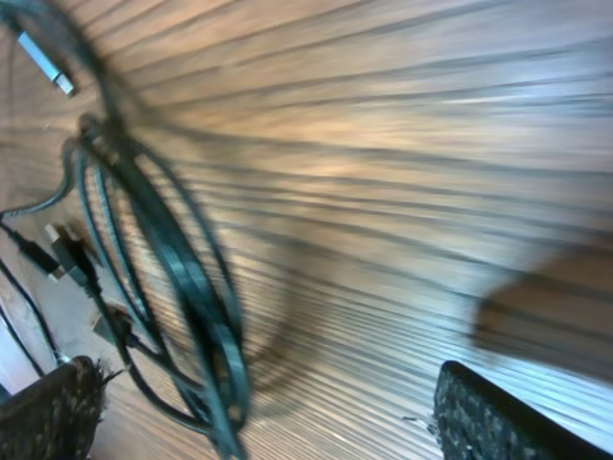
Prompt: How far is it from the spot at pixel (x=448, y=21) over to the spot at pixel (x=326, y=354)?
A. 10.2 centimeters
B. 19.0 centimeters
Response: A

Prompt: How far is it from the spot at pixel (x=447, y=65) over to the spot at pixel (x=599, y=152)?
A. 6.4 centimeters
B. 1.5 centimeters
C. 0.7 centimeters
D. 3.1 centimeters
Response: D

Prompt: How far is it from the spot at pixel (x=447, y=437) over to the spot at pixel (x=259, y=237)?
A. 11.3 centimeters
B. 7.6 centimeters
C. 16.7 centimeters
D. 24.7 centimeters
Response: B

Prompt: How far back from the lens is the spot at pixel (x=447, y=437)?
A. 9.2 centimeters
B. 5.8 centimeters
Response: A

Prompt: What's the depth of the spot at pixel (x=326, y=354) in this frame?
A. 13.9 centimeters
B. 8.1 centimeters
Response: A

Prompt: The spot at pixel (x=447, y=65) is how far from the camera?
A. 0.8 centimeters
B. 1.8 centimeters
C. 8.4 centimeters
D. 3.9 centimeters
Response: C

